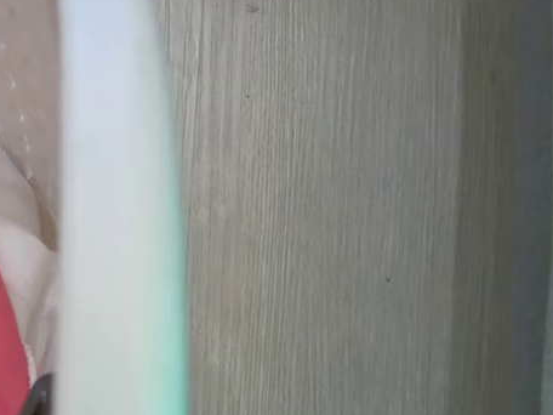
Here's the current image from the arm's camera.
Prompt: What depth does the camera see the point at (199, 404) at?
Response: Along the camera's viewing axis, the point at (199, 404) is 321 mm out.

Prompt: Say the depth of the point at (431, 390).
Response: Relative to the camera, the point at (431, 390) sits at a depth of 345 mm.

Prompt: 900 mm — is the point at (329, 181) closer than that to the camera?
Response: yep

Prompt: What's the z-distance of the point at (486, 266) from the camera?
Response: The distance from the camera to the point at (486, 266) is 365 mm.

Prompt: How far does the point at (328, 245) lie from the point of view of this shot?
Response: The camera is separated from the point at (328, 245) by 355 mm.

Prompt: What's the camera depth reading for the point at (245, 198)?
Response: The distance from the camera to the point at (245, 198) is 354 mm.

